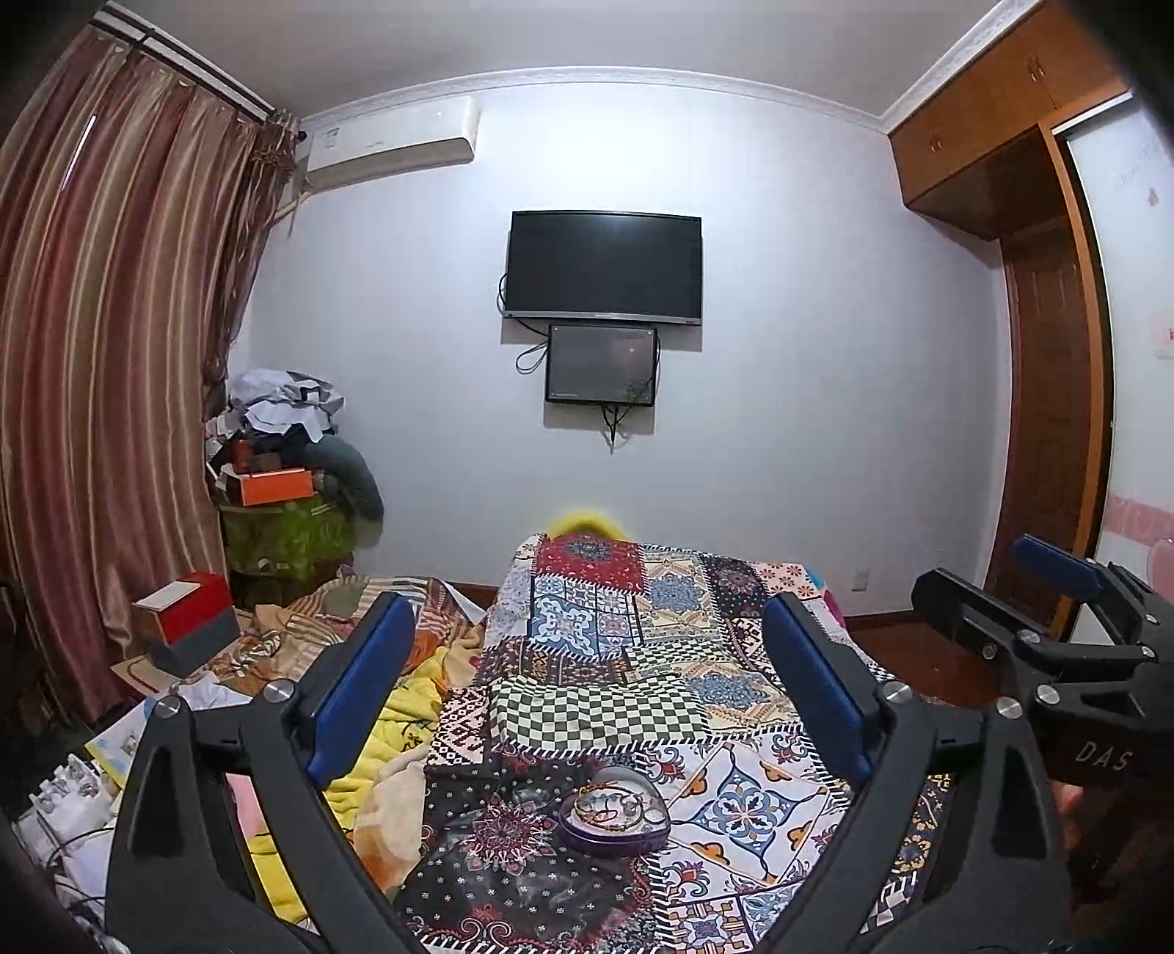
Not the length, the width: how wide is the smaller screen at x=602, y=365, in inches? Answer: Roughly 11.0 inches.
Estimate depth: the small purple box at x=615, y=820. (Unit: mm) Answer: Roughly 318 millimetres.
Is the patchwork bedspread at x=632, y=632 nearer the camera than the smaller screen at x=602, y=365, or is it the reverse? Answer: The patchwork bedspread.
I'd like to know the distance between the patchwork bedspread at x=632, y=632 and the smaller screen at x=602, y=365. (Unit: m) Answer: Roughly 1.036 metres.
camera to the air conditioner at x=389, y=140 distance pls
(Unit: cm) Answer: Roughly 141.4 centimetres.
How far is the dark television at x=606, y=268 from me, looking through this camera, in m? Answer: Roughly 1.551 metres.
